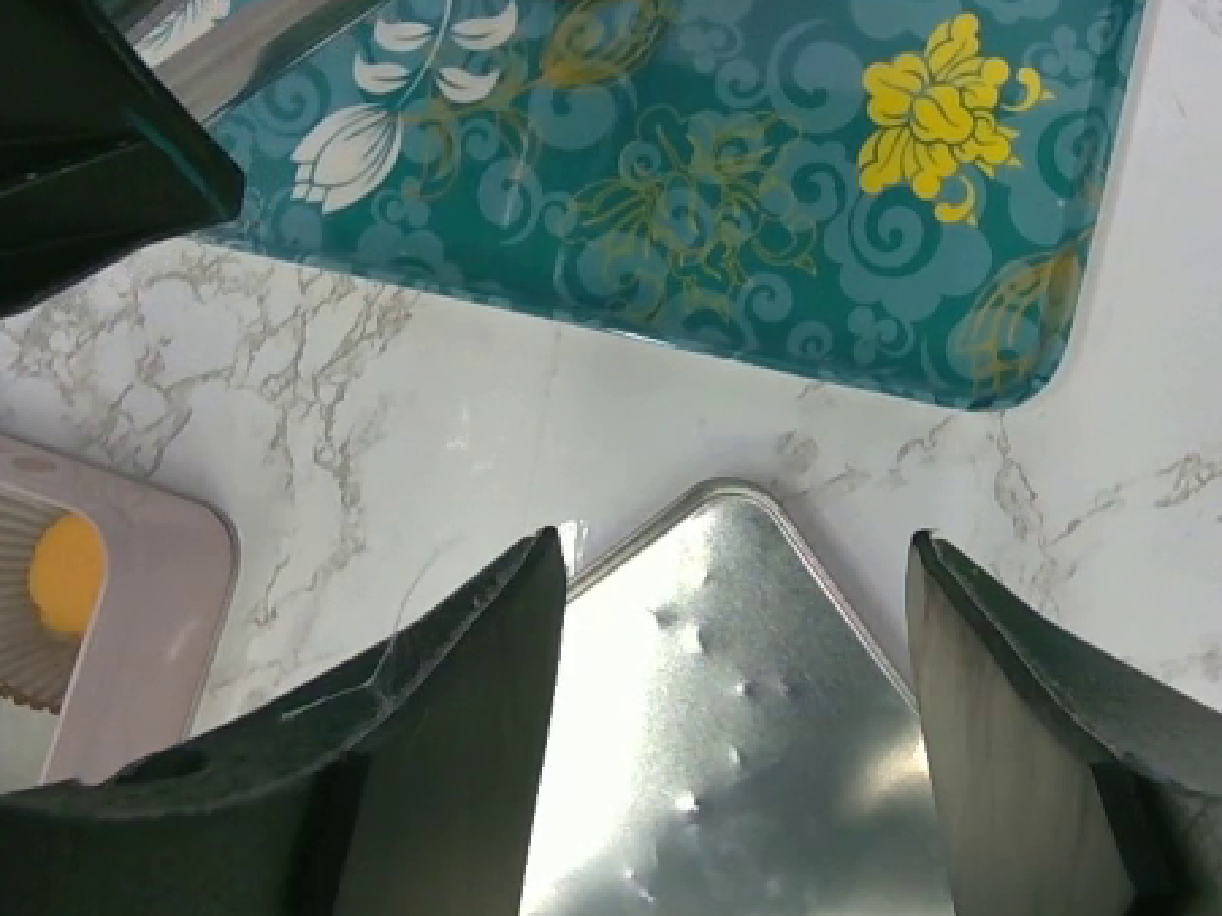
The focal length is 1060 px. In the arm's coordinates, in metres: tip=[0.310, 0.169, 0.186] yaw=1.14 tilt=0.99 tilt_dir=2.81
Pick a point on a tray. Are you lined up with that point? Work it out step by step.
Tray: pixel (635, 155)
Spot straight below the gripper: (823, 553)
Gap right in the picture: about -0.056 m
Gap up in the picture: about 0.125 m
Picture right, in the arm's axes = (cos(yaw), sin(yaw)) = (cos(1.14), sin(1.14)) = (0.418, 0.909)
Picture up, in the arm's axes = (-sin(yaw), cos(yaw)) = (-0.909, 0.418)
Move = gap right * picture right + gap up * picture up = -0.056 * (0.418, 0.909) + 0.125 * (-0.909, 0.418) = (-0.137, 0.001) m
New position = tip + move = (0.310, 0.169) + (-0.137, 0.001) = (0.173, 0.170) m
Length of the move = sqrt((-0.137)^2 + 0.001^2) = 0.137 m
Lined up (within 0.02 m)? 0.137 >= 0.02, so no
